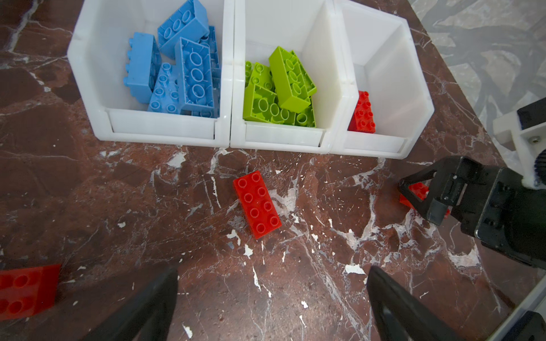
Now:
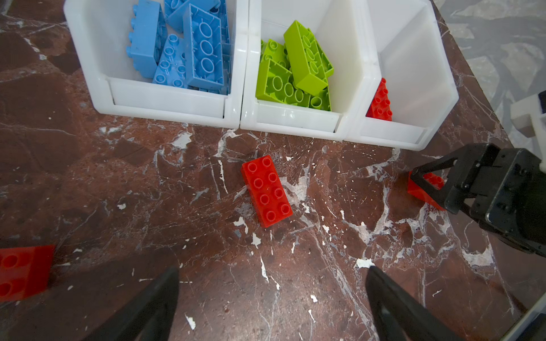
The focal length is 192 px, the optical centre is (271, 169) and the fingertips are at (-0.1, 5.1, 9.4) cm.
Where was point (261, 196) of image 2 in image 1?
[251, 210]
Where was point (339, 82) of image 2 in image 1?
[322, 100]
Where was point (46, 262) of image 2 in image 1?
[53, 281]
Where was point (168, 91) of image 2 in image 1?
[162, 117]
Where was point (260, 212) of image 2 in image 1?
[250, 225]
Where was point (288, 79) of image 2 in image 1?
[273, 100]
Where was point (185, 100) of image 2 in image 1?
[178, 125]
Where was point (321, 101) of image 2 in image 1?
[306, 117]
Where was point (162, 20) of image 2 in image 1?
[156, 49]
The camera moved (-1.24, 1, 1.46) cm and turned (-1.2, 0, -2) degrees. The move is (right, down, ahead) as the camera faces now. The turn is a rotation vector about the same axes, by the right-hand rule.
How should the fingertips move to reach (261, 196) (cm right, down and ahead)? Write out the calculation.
Same point in image 1: (251, 210)
Lens distortion: small
With the camera's turn undone = (251, 210) rotated by (1.2, 0, 2) degrees = (250, 205)
Parallax in x = 250 - 261 = -11 px
Pixels from centre = 250 - 271 = -21 px
Depth = (focal length * move right - pixels from centre * move ahead) / parallax = (192 * (-1.24) - (-21) * 1.46) / (-11) = (-238.08 - (-30.66)) / (-11) = -207.42 / (-11) = 18.9 cm
Right of the camera = (x - centre x) * depth / focal length = (261 - 271) * 18.9 / 192 = -1.0 cm
Down from the camera = (y - centre y) * depth / focal length = (196 - 169) * 18.9 / 192 = 2.7 cm
Offset = (right, down, depth) - fingertips = (-1.0, 2.7, 18.9) - (-0.1, 5.1, 9.4) = (-0.9, -2.4, 9.5) cm
Between the fingers? no
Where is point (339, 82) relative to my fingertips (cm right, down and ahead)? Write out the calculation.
Same point in image 1: (322, 100)
Lens distortion: small, but non-square pixels can throw off triangulation
Depth by eye ~ 21.8 cm
Right of the camera ~ 7.8 cm
Down from the camera ~ -9.3 cm
Offset = (right, down, depth) - fingertips = (7.8, -9.3, 21.8) - (-0.1, 5.1, 9.4) = (7.9, -14.4, 12.4) cm
Between the fingers? no
